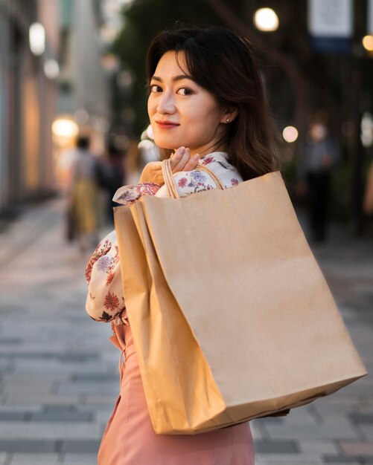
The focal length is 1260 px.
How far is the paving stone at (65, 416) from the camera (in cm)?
666.3
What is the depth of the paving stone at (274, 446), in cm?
600.4
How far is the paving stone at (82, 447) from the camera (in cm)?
595.0
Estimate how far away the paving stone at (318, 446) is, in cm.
598.2
